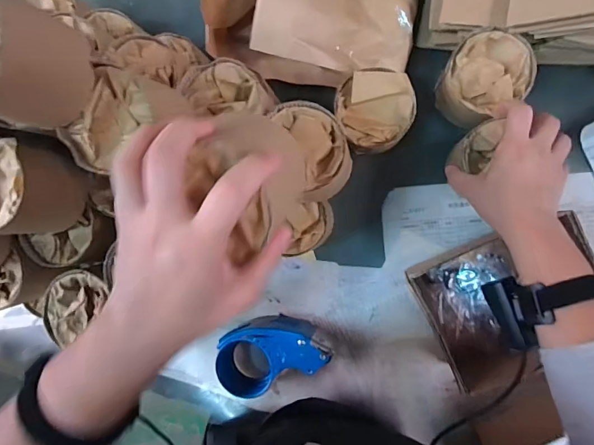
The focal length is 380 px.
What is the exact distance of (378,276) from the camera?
51.9 cm

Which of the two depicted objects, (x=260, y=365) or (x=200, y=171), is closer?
(x=200, y=171)

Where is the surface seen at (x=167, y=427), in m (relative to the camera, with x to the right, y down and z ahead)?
(-0.447, 0.708, 1.331)

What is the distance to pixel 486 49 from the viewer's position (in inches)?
16.77

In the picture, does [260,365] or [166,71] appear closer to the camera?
[166,71]

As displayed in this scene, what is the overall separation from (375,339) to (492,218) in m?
0.24

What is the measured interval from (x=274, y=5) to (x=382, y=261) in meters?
0.34

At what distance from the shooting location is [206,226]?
0.702ft

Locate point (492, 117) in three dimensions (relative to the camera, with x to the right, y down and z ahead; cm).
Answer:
(21.5, -11.6, 41.5)

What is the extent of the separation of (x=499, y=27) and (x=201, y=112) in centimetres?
33.7

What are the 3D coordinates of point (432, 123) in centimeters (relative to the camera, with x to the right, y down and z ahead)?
(18.4, -13.4, 51.6)

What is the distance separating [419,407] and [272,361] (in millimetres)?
204

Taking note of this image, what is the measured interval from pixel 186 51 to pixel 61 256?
0.29 meters

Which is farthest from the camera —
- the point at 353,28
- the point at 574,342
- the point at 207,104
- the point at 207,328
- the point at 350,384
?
the point at 350,384

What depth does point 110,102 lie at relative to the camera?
13.65 inches

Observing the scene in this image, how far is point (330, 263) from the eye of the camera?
1.758 feet

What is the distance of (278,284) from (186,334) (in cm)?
31.6

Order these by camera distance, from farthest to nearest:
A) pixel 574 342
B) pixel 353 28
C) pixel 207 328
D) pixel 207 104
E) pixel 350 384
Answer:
1. pixel 350 384
2. pixel 353 28
3. pixel 207 104
4. pixel 574 342
5. pixel 207 328

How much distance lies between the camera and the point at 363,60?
0.47m

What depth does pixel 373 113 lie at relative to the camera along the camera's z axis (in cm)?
45.6

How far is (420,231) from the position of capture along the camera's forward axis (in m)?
0.51

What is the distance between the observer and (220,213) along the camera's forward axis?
215mm

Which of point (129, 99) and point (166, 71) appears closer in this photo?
point (129, 99)
